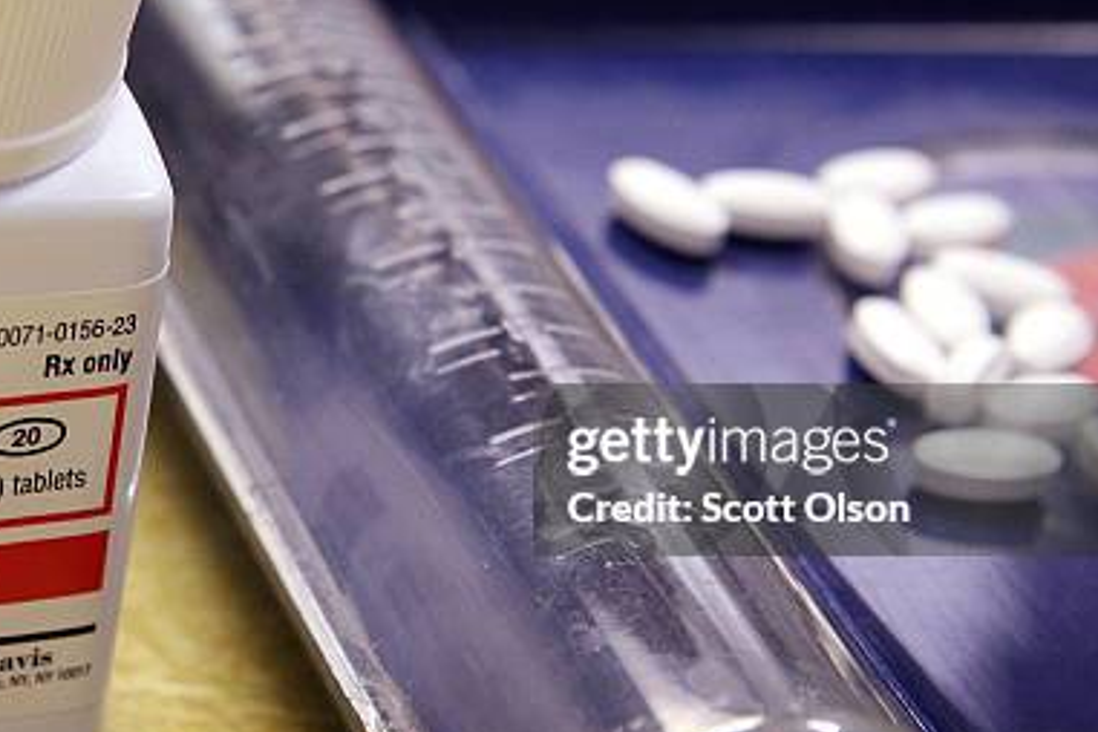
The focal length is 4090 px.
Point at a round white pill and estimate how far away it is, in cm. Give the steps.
Location: (984, 465)
Edge pixels: (915, 459), (1059, 468)
Span in pixels = sqrt((1059 - 915)^2 + (468 - 459)^2) = 144 px
Actual span ≈ 1.3 cm
Distance = focal length * actual span / span in pixels = 4090 * 1.3 / 144 = 36.9 cm
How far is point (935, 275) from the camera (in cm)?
38.8
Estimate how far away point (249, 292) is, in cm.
36.1
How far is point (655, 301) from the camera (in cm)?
38.5
